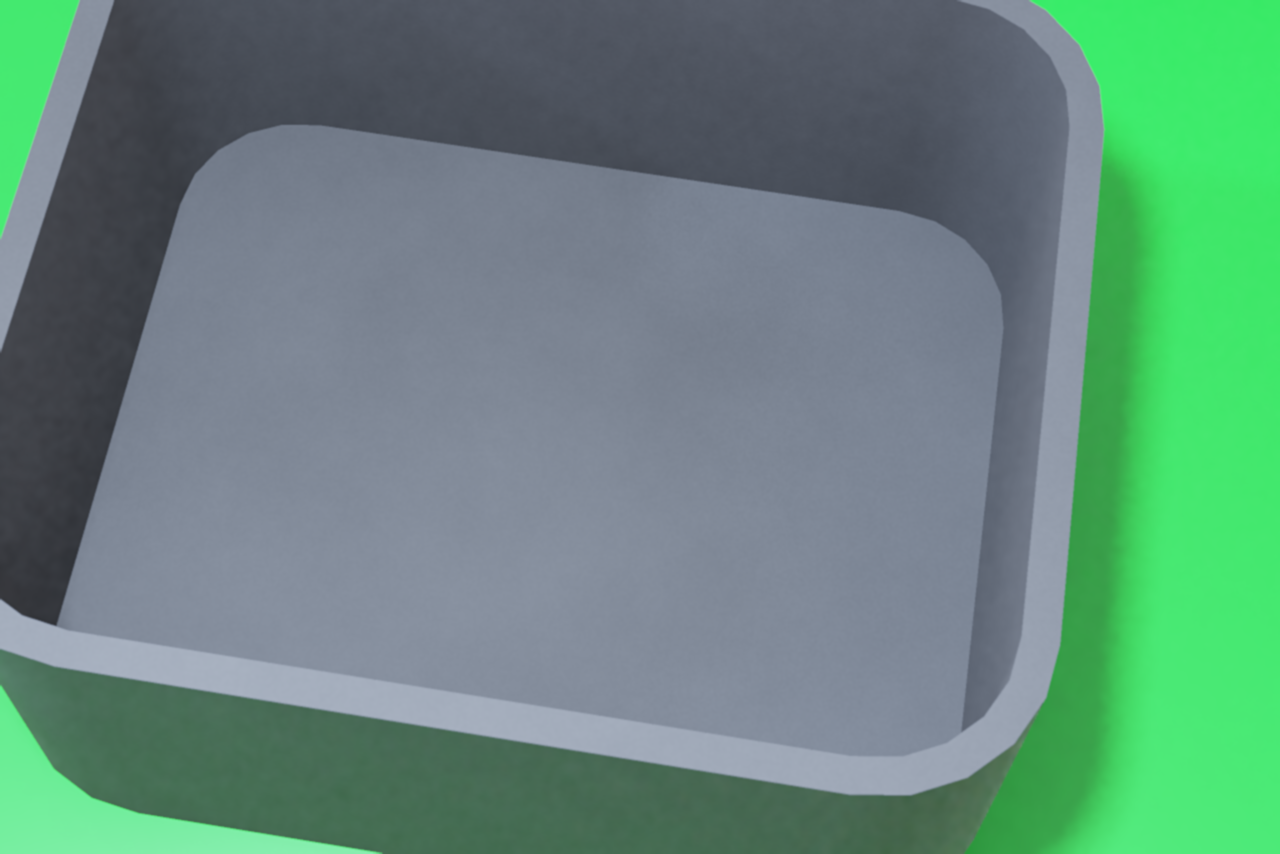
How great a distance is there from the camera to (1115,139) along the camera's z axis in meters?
0.50

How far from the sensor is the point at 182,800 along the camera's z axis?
16.32 inches

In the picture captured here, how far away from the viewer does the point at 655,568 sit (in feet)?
1.47

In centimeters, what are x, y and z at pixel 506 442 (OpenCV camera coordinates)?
(-2.6, 0.3, 45.9)

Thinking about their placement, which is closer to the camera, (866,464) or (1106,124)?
(866,464)

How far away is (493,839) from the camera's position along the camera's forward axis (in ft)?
1.33

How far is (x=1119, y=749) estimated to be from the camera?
437 mm

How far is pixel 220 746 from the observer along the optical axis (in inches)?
15.07

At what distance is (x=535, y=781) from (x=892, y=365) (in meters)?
0.14

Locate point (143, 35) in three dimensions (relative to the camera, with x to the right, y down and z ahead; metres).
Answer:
(-0.092, -0.073, 0.435)

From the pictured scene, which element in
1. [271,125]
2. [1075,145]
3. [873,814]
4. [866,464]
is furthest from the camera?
[271,125]

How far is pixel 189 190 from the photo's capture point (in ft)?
1.58

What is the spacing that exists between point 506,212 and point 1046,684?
17.2 cm

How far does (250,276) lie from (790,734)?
0.14 m

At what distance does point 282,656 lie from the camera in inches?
17.24

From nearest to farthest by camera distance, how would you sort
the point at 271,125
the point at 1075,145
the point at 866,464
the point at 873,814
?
the point at 873,814
the point at 1075,145
the point at 866,464
the point at 271,125

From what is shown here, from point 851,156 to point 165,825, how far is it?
185 millimetres

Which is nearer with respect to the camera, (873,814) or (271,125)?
(873,814)

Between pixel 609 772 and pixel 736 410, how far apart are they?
0.12 meters

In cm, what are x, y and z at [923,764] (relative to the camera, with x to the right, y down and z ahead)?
(4.3, 5.1, 35.6)

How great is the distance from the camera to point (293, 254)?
0.48 meters

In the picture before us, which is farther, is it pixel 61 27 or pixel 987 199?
pixel 61 27

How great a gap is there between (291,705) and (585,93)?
15.8cm
